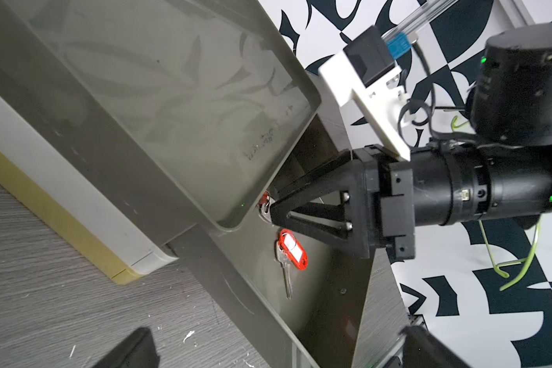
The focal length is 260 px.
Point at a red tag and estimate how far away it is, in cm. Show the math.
Location: (289, 244)
Endpoints: (280, 231), (305, 268)
Span in pixels = sqrt((305 - 280)^2 + (268 - 231)^2) = 45 px
Physical span: about 4.8 cm
Depth = focal length * physical span / span in pixels = 260 * 4.8 / 45 = 27.7 cm
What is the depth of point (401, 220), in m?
0.168
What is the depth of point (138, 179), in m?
0.142
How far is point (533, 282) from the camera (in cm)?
58.8
